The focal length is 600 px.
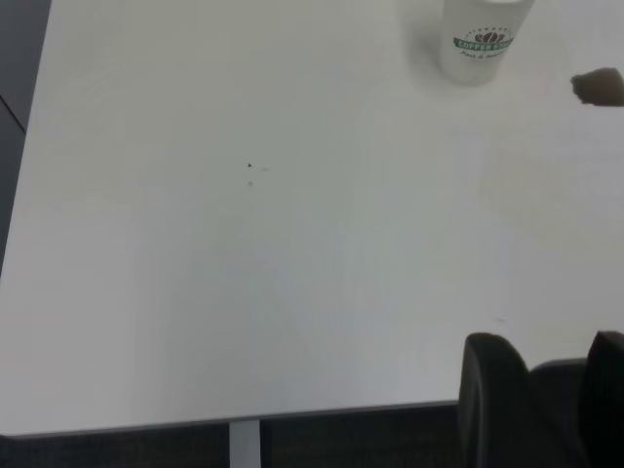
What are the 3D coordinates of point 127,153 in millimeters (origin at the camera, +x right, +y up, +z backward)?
(-186, 85, -583)

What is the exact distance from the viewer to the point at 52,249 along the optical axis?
54.0 centimetres

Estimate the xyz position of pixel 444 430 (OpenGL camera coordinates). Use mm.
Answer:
(257, -390, -1235)

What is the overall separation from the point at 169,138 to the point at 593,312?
419 millimetres

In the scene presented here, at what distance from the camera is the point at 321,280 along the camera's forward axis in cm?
52.3

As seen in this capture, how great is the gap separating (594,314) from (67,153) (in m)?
0.503

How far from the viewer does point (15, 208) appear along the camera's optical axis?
55.9 centimetres

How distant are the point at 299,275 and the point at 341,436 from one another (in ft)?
2.614

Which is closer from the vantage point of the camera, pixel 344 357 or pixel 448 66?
pixel 344 357

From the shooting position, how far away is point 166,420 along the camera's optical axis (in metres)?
0.475

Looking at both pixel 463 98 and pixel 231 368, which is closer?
pixel 231 368

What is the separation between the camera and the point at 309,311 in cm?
51.1

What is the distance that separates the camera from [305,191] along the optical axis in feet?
1.846

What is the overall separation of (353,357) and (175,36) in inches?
15.60

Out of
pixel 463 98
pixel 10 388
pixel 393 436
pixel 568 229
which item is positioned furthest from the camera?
pixel 393 436

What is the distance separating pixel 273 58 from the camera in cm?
63.2

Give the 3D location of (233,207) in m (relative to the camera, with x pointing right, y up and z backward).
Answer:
(-0.079, 0.032, -0.556)

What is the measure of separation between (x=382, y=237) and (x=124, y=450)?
93.9 cm

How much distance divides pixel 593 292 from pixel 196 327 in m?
0.340

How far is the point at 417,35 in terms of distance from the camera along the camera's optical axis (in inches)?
25.35

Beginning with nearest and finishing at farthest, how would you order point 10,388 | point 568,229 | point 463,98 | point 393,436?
1. point 10,388
2. point 568,229
3. point 463,98
4. point 393,436

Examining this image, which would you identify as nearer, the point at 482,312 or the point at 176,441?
the point at 482,312

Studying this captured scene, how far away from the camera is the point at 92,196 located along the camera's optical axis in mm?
563
